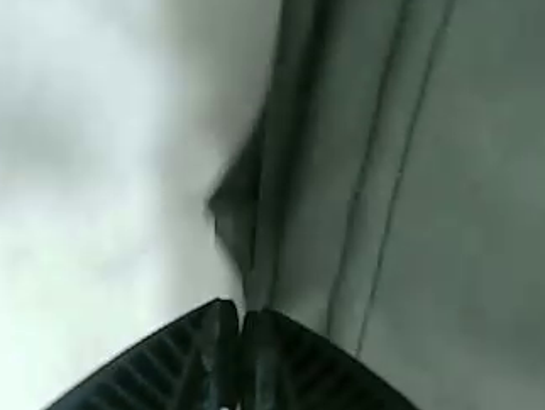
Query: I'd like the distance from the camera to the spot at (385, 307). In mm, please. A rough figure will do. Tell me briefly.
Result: It's 159 mm away.
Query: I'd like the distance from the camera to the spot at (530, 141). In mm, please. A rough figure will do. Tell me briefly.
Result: It's 142 mm away.
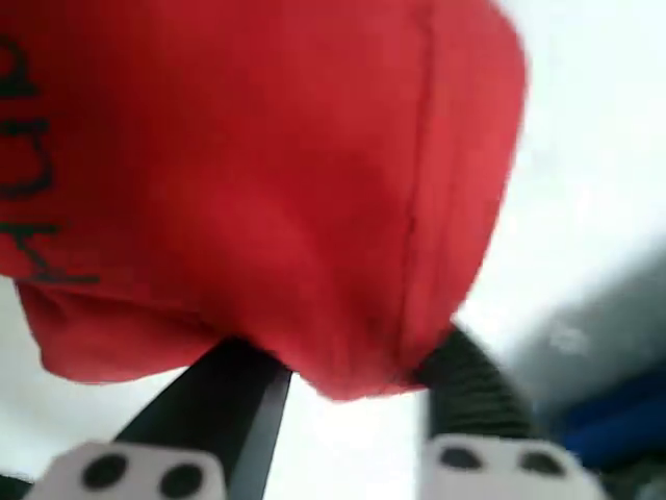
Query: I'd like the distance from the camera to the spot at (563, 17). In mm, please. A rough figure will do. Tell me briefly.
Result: It's 88 mm away.
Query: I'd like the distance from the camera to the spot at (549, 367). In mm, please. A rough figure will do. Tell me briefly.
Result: It's 161 mm away.
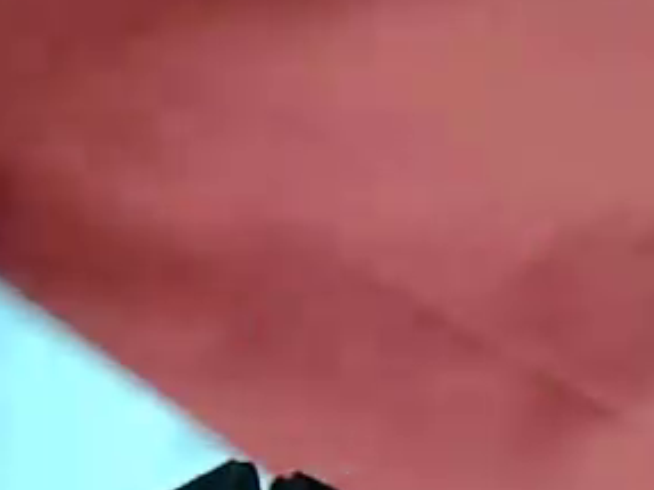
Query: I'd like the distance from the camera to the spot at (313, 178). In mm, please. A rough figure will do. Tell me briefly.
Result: It's 188 mm away.
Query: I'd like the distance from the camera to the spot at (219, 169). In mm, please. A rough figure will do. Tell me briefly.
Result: It's 188 mm away.
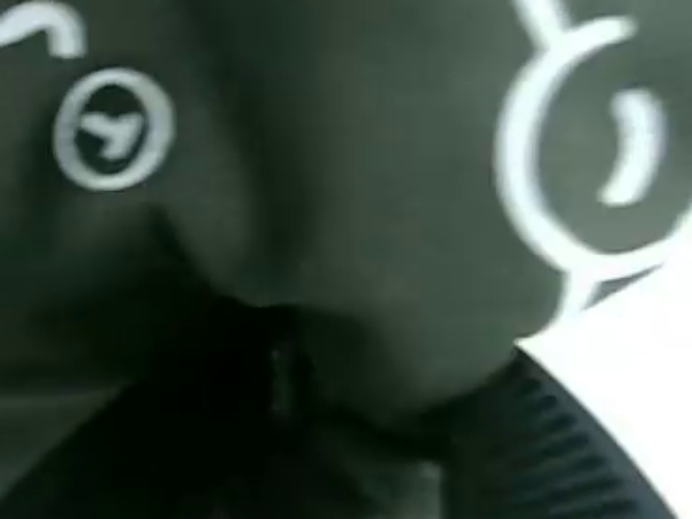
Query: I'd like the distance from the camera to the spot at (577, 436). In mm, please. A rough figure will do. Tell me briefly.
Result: It's 101 mm away.
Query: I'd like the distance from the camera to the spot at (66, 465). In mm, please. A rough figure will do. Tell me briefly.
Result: It's 97 mm away.
